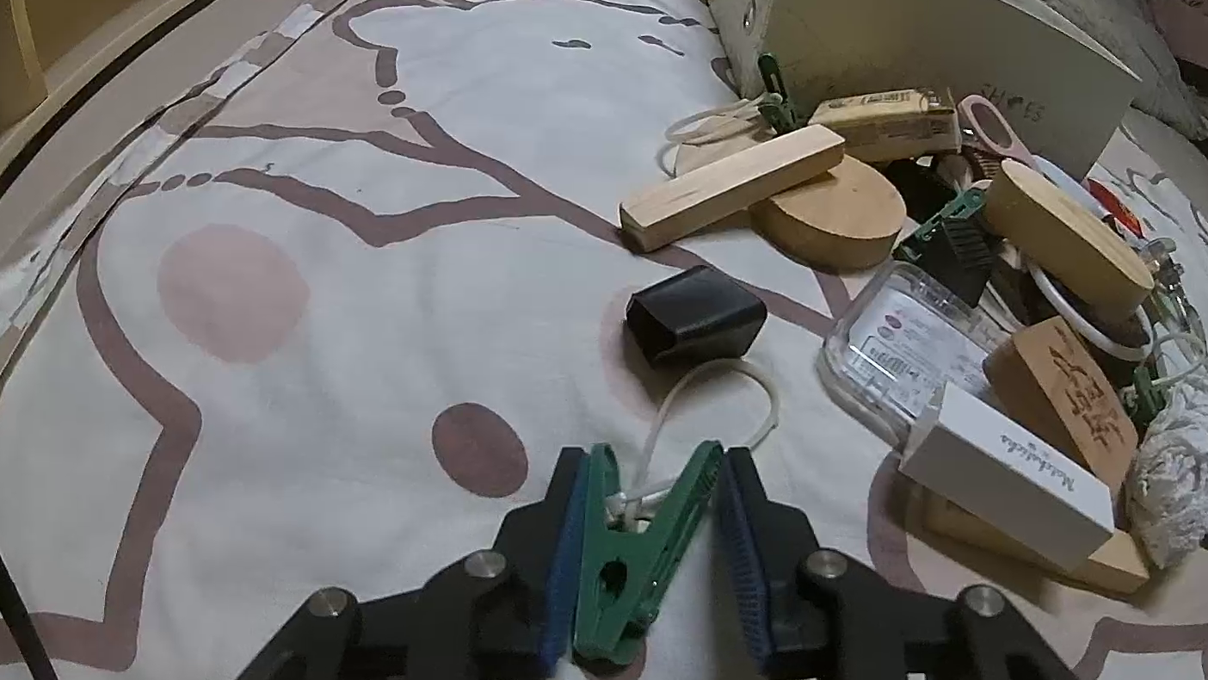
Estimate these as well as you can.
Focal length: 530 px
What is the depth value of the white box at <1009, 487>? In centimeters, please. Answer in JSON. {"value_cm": 10.4}
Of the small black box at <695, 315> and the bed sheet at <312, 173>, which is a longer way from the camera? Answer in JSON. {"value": "bed sheet"}
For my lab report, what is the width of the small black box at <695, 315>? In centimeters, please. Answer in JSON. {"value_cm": 3.4}
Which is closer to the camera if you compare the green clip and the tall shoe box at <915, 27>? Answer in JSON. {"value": "green clip"}
